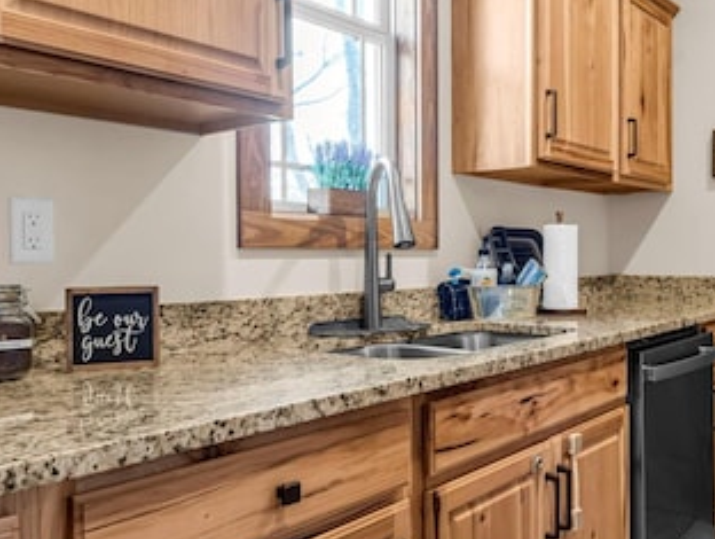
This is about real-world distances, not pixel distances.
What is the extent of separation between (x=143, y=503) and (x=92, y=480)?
7 cm

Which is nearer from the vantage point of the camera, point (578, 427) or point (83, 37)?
point (83, 37)

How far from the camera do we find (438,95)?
2.41 metres

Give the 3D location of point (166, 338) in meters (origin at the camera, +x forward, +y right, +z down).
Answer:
(1.65, -0.40, 0.15)

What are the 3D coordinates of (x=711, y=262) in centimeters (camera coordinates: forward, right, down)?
(298, 151, -3)

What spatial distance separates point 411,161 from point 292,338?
76 centimetres

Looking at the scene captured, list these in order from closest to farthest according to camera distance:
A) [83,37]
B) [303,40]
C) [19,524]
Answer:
[19,524] < [83,37] < [303,40]

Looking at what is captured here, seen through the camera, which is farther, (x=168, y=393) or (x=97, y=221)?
(x=97, y=221)

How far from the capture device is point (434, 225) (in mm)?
2367

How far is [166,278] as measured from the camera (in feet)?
5.51

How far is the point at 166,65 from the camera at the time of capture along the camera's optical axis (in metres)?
1.31

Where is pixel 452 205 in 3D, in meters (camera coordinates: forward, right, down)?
(2.48, 0.33, -0.22)

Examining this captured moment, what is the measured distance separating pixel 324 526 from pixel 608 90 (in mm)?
2046

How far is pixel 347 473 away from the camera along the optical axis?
1.19 meters

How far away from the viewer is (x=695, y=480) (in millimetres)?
2233

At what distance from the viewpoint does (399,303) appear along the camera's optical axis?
7.40ft

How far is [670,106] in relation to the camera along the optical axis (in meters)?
3.08

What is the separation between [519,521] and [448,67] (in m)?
1.51

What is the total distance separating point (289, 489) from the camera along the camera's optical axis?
1.10 m

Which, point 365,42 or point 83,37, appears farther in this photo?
point 365,42

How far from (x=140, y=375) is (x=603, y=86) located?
1.93 metres

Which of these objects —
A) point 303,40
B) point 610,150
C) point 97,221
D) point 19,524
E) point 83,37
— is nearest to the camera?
point 19,524

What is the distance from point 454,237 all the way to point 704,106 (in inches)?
54.5
